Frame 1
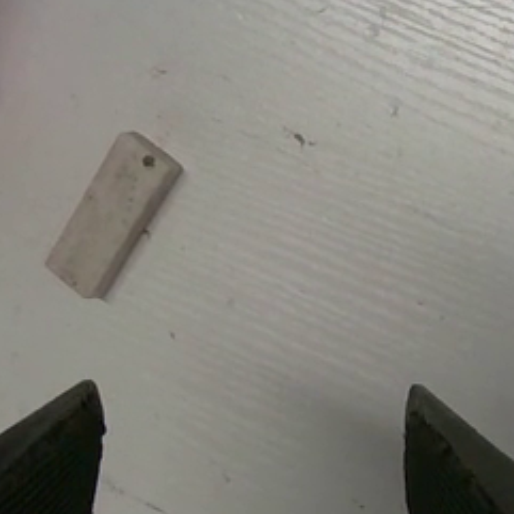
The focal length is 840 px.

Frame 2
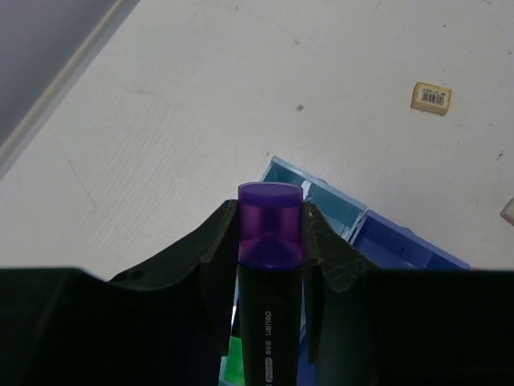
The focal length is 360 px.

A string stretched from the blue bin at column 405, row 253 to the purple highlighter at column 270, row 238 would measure 18cm.
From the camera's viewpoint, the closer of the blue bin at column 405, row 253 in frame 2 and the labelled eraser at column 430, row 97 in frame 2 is the blue bin.
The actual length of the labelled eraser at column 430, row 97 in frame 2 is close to 3cm.
